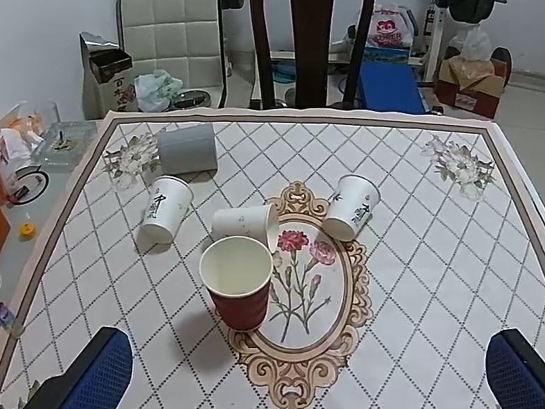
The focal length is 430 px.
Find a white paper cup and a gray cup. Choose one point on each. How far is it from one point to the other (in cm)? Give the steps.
White paper cup: at (170, 199), depth ≈ 64.8 cm
Gray cup: at (189, 149), depth ≈ 73.3 cm
Difference in the image plane ≈ 9.0 cm
Depth difference = 73.3 - 64.8 = 8.5 cm
Total distance = √(difference in the image plane² + depth difference²) = √(9.0² + 8.5²) = 12.4 cm
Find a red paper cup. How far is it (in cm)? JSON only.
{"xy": [235, 269], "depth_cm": 50.3}
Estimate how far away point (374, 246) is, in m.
0.67
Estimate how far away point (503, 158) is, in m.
0.85
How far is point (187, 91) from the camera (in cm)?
155.2
